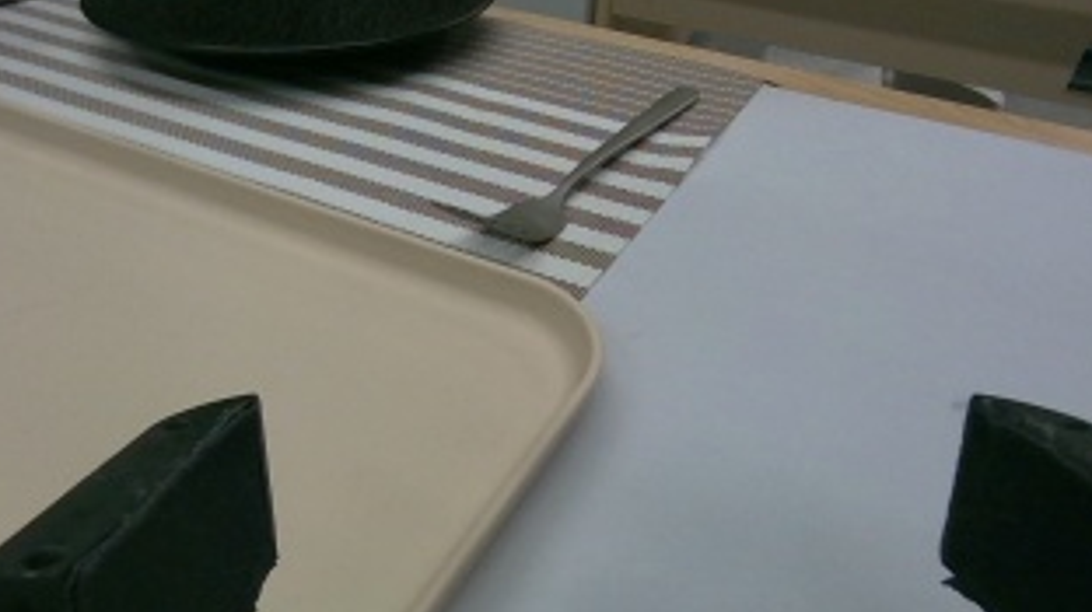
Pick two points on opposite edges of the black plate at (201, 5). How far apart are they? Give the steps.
Real size: about 19.5 cm
Opposite edges: (82, 6), (488, 6)
Size in pixels = 488 - 82 = 406 px
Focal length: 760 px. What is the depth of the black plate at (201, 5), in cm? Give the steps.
Distance = focal length * real size / size in pixels = 760 * 19.5 / 406 = 36.5 cm
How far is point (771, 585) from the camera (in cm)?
16.2
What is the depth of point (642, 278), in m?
0.247
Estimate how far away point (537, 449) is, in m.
0.173
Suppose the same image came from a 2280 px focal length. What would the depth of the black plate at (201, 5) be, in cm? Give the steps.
Distance = focal length * real size / size in pixels = 2280 * 19.5 / 406 = 109.5 cm
